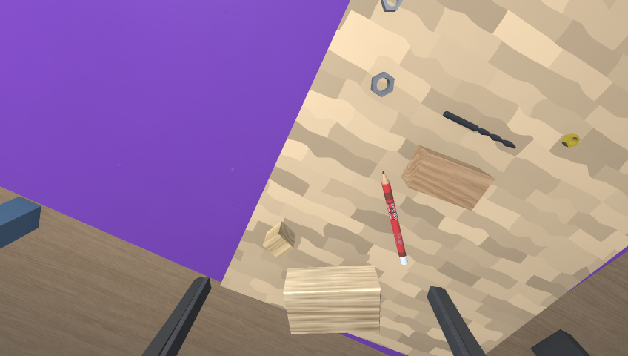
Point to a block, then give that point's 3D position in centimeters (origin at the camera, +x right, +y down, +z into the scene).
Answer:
(446,178), at (11.0, 0.0, 20.2)

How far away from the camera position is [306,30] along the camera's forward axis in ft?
0.606

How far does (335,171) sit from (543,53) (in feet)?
0.598

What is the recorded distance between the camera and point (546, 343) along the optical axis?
1.507 meters

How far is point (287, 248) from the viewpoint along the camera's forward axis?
0.240 meters

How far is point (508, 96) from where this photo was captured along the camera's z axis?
196 mm

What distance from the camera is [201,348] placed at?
1700mm

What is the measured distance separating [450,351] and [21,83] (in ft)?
1.810

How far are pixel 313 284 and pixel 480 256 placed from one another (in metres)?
0.182

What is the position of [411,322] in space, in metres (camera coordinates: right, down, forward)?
(0.123, 0.184, 0.308)

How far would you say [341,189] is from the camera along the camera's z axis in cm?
23.6

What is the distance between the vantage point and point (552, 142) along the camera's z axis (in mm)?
210

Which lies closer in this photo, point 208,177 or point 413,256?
point 208,177

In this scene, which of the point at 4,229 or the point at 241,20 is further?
the point at 4,229

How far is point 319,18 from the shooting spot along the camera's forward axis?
0.181 meters

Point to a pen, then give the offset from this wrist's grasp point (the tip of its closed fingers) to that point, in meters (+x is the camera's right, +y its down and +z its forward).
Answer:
(394, 219), offset (0.077, -0.006, 0.135)

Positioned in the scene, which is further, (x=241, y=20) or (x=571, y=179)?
(x=571, y=179)

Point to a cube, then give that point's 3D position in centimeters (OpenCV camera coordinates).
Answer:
[279,239], at (-3.3, 6.0, 23.6)

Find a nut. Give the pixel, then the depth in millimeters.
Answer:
[388, 87], 191 millimeters

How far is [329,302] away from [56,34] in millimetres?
332

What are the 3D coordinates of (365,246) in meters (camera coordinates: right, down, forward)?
(0.056, 0.074, 0.262)
